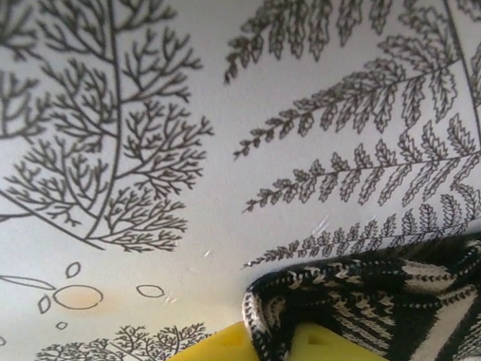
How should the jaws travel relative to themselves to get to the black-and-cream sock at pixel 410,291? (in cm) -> right: 3.2 centimeters; up: 1.5 centimeters; forward: 0.2 centimeters
